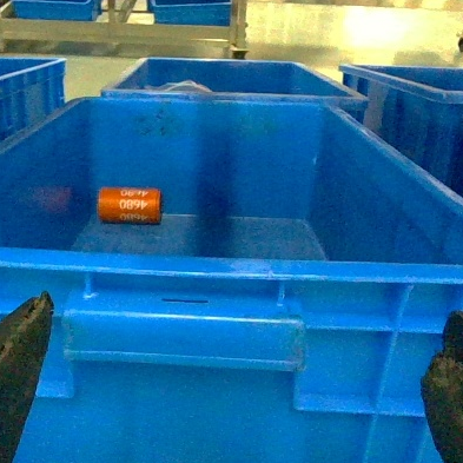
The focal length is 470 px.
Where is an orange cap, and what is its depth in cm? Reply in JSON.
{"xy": [130, 204], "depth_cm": 59.7}
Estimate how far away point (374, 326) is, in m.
0.207
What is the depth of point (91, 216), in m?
0.624
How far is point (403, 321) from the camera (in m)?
0.209
